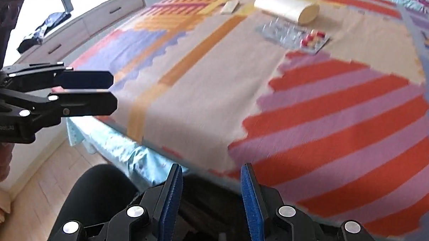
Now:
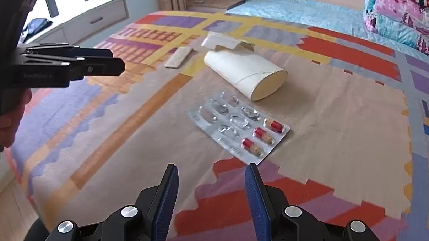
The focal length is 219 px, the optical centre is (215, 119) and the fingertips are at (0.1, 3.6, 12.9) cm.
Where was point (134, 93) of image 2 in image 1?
[201, 29]
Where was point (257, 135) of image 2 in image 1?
[309, 39]
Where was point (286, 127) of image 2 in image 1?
[327, 35]
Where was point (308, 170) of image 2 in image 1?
[350, 56]
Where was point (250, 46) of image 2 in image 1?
out of view
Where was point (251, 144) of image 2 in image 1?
[307, 43]
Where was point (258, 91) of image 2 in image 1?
[302, 17]
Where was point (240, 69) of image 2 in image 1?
[286, 5]
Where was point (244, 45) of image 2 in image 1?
out of view
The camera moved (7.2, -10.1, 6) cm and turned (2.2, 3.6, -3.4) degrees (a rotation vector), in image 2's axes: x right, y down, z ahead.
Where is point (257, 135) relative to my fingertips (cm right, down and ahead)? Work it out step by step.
Same point in image 1: (309, 39)
Lens distortion: too large to triangulate
Depth by eye ≈ 20.2 cm
Right of the camera = (x - centre x) × depth / focal length = (257 - 215) × 20.2 / 219 = 3.9 cm
Down from the camera = (y - centre y) × depth / focal length = (135 - 119) × 20.2 / 219 = 1.5 cm
Offset = (right, down, depth) - fingertips = (3.9, 1.5, 20.2) - (0.1, 3.6, 12.9) = (3.8, -2.1, 7.3) cm
Would closing now pinch that exact spot? no
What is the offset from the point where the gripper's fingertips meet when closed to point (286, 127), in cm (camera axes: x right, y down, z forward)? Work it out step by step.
Same point in image 1: (327, 35)
Lens distortion: too large to triangulate
Depth by eye ≈ 20.5 cm
Right of the camera ≈ 6.9 cm
Down from the camera ≈ 0.8 cm
Offset = (right, down, depth) - fingertips = (6.9, 0.8, 20.5) - (0.1, 3.6, 12.9) = (6.8, -2.8, 7.6) cm
Would closing now pinch that exact spot? no
